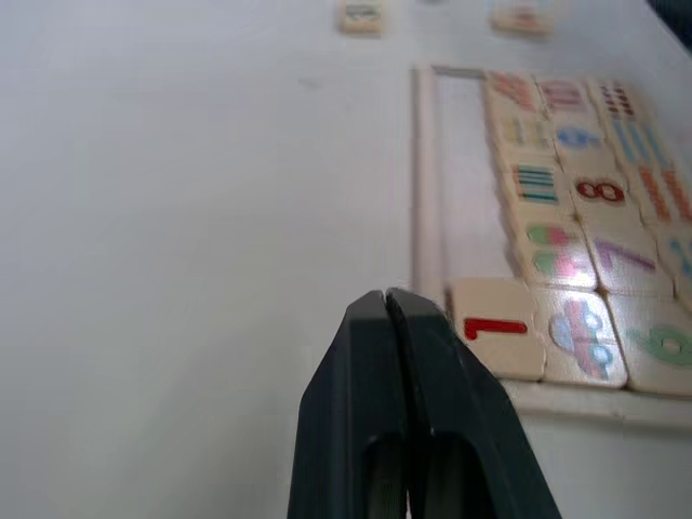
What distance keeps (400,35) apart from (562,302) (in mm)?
204

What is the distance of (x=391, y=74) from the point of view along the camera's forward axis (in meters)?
0.24

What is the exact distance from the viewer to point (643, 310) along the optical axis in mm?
148

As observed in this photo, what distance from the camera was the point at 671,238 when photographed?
171mm

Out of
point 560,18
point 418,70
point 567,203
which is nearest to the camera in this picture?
point 567,203

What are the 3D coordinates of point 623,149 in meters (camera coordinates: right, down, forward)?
(0.135, -0.052, 0.205)

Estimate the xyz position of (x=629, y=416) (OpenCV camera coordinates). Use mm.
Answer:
(86, 48, 127)

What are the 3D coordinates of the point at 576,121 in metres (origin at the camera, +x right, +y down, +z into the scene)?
(0.118, -0.070, 0.217)

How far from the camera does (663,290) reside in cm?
15.4

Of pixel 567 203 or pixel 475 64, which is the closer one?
pixel 567 203

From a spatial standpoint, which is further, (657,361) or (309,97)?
(309,97)

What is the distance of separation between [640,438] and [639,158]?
0.451ft

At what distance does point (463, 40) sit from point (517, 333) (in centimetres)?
21.1

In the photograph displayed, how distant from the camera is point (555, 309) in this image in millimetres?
147

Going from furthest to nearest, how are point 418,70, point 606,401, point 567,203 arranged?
point 418,70, point 567,203, point 606,401

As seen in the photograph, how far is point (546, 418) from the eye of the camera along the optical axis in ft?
0.42

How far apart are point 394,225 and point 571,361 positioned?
79mm

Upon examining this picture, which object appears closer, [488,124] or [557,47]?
[488,124]

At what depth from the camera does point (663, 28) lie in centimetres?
29.9

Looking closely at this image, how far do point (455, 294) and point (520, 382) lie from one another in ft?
0.12

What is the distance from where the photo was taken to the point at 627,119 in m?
0.22

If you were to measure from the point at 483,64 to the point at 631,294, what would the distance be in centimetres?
16.6

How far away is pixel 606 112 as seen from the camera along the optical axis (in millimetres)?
224
